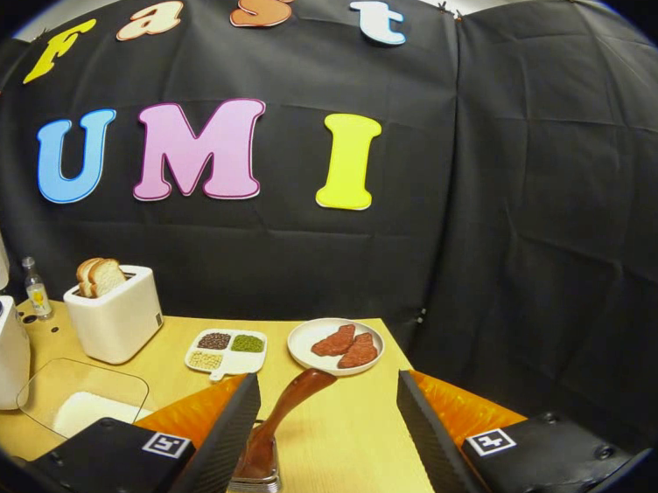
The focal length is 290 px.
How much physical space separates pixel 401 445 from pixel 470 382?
0.583 meters

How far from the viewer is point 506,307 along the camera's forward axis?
2.145ft

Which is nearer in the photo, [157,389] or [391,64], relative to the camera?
[157,389]

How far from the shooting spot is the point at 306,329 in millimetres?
601

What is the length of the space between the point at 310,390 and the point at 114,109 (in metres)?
0.885

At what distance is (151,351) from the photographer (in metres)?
0.463

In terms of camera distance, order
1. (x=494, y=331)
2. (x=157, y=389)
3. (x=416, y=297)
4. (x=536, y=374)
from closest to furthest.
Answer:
(x=157, y=389) < (x=536, y=374) < (x=494, y=331) < (x=416, y=297)

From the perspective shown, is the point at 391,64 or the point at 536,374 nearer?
the point at 536,374

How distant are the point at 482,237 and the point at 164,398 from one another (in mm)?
895

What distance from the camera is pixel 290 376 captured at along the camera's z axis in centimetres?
44.9

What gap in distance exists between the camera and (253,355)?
1.616 feet

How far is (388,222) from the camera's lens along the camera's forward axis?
0.801 metres

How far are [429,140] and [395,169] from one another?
172 millimetres

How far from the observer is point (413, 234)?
82.9 centimetres

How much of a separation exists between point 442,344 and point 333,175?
2.317 feet

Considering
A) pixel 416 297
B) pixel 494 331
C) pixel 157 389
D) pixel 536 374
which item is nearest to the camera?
pixel 157 389

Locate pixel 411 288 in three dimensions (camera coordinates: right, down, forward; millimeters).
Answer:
(268, 152, 871)

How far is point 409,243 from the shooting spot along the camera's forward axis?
83.3cm

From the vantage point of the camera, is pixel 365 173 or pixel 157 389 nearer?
pixel 157 389

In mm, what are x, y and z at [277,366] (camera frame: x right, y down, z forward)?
(-96, 256, 476)

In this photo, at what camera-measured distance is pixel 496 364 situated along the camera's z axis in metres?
0.643

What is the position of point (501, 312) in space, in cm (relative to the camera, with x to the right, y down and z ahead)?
(49.2, 20.9, 66.6)

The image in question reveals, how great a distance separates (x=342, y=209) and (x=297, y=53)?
55.7 cm
